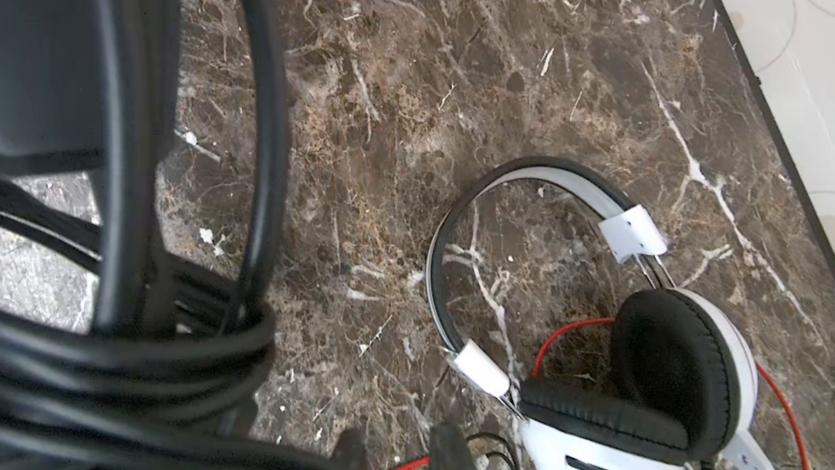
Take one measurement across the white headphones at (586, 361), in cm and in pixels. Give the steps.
Actual size: about 13.8 cm
Edge pixels: (516, 415), (682, 289)
Size in pixels = sqrt((682 - 516)^2 + (415 - 289)^2) = 208 px
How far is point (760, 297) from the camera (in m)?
0.407
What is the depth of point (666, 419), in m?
0.268
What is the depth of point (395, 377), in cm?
33.1
